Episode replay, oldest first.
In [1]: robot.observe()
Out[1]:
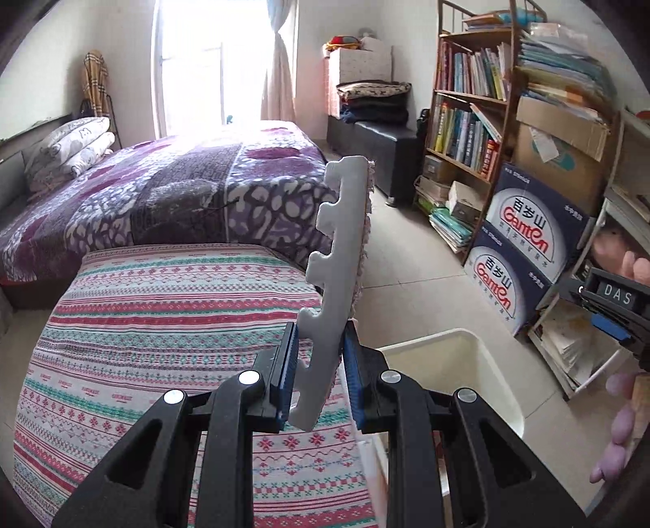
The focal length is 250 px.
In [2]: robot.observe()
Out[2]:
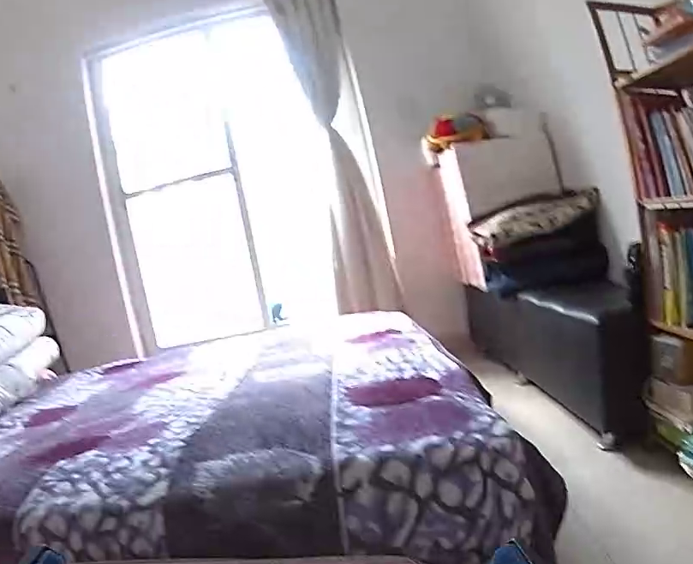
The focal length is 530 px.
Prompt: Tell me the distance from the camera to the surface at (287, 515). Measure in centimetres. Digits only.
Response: 67.1

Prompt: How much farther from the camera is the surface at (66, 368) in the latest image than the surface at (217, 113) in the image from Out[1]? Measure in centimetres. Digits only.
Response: 68.2

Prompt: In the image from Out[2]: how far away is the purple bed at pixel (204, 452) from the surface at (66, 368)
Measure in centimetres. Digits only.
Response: 234.5

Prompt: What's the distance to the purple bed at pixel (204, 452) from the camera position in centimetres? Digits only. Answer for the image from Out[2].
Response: 81.7

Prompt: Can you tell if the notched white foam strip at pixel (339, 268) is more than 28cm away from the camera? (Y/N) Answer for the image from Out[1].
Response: N.

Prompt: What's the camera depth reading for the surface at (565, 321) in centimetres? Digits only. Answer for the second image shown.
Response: 146.2

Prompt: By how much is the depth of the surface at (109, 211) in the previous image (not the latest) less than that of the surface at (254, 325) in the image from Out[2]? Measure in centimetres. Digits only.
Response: 237.3

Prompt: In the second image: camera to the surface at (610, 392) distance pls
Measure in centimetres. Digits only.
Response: 126.9

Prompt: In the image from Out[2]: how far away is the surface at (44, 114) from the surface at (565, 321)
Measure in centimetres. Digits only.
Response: 288.1

